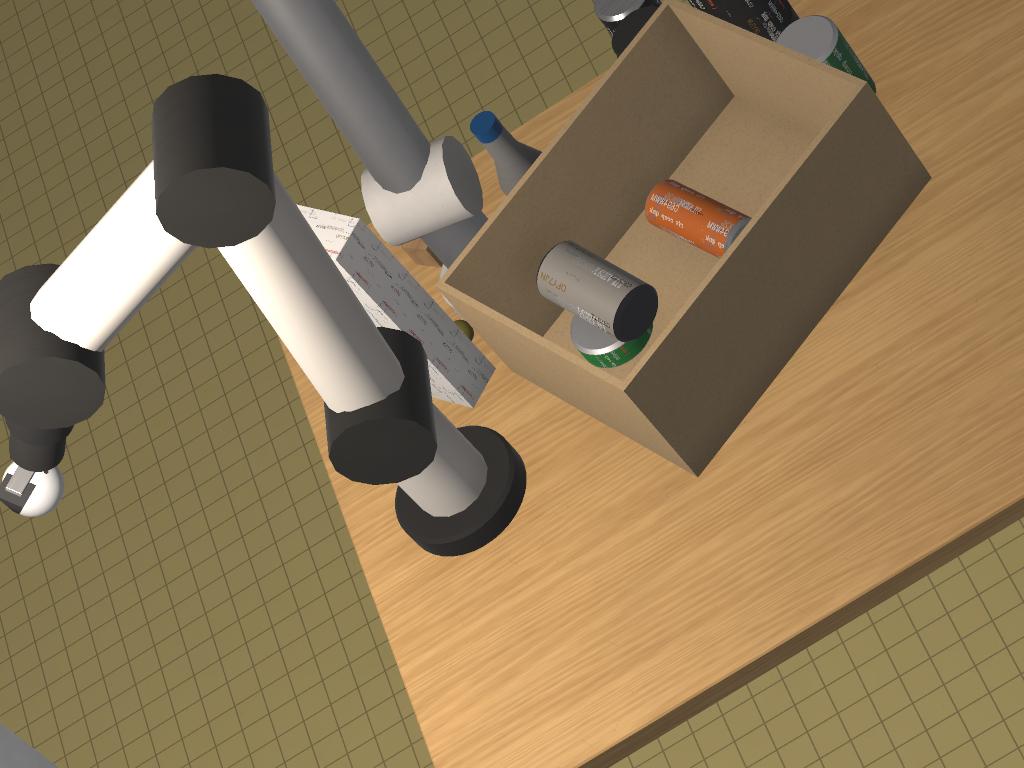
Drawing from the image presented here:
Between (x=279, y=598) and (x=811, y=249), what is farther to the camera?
(x=279, y=598)

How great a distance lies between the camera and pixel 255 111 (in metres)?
3.081

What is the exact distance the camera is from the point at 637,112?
356.0cm

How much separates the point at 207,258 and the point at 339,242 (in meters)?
1.867

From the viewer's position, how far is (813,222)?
11.017 feet

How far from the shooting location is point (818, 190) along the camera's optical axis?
10.974 feet

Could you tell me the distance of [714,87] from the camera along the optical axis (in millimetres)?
3623

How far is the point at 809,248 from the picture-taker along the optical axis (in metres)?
3.369

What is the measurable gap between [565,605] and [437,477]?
0.189 m

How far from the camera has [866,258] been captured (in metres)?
3.433

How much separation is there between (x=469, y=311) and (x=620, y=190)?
243 millimetres

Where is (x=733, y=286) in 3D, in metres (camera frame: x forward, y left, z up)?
(3.316, -0.221, 0.097)

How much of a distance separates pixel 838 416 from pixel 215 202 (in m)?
0.699

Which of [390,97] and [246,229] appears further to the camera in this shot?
[390,97]

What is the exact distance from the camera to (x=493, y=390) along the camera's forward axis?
3.592 metres

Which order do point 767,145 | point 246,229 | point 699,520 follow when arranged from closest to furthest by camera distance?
point 246,229 → point 699,520 → point 767,145

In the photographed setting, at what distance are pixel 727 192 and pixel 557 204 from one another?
0.189 metres

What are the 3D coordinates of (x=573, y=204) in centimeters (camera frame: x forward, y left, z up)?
(354.9, -6.6, 19.1)

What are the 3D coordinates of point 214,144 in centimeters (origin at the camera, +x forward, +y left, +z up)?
(302.5, 27.0, 21.8)

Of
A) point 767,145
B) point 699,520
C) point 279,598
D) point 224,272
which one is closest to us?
point 699,520

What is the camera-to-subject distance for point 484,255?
3.492 m

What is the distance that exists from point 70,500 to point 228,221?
2.092 meters
